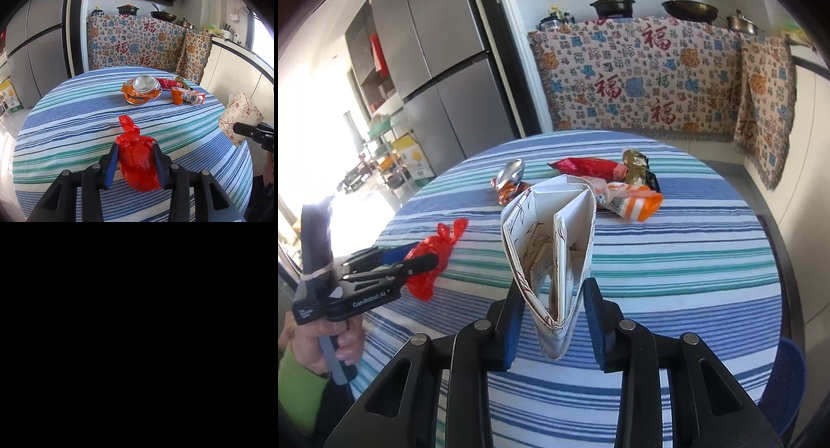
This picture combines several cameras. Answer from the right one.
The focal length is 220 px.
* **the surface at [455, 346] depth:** 6.2 centimeters.
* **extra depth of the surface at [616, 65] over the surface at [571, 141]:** 26.3 centimeters.
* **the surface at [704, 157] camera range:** 86.4 centimeters.
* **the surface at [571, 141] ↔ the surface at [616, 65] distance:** 60.7 centimeters.
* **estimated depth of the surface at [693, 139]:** 82.3 centimeters.
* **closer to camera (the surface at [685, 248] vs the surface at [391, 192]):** The surface at [685, 248].
